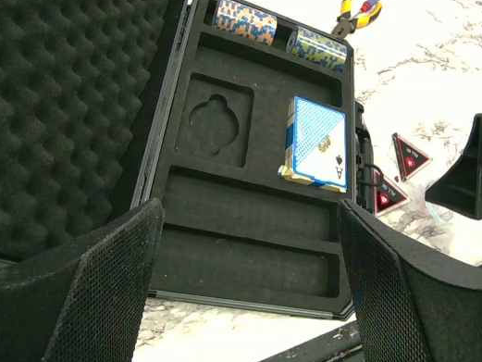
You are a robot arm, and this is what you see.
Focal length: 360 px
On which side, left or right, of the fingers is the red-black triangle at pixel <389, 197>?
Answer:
Right, no doubt.
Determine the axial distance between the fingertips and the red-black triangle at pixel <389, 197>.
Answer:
18.0 centimetres.
